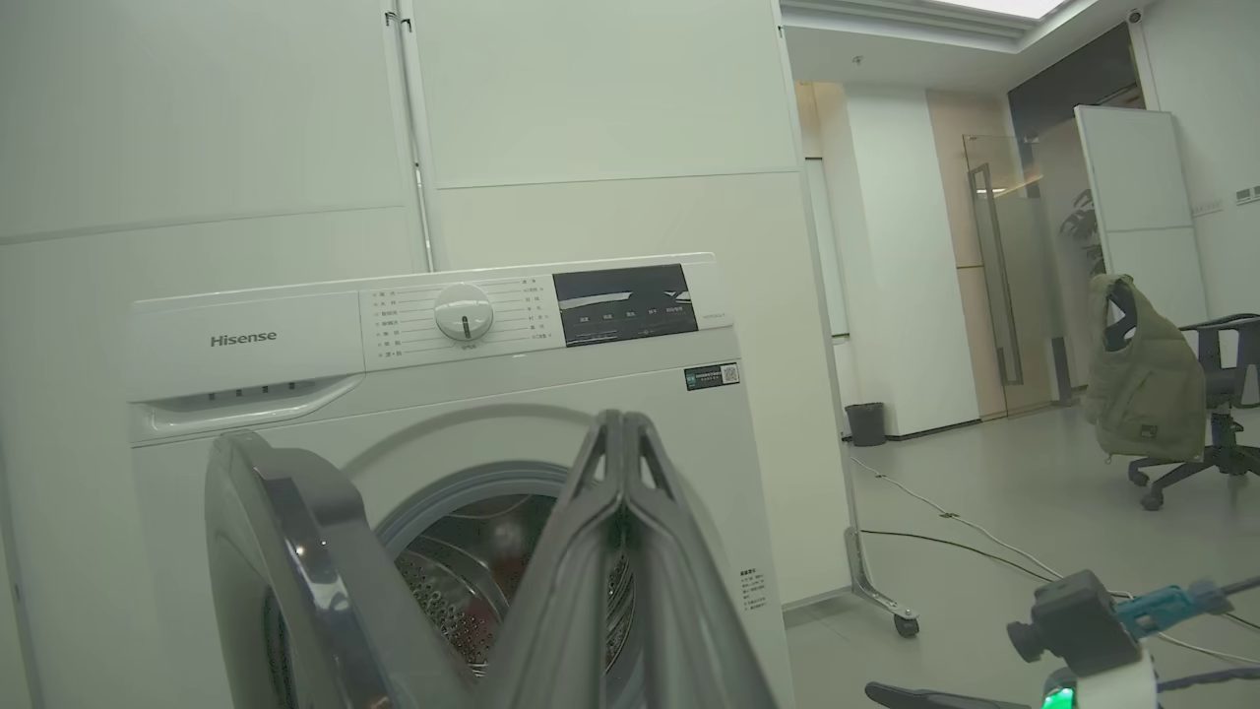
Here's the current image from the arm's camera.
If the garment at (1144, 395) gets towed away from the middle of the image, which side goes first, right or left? right
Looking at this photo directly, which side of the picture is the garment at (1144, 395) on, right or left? right
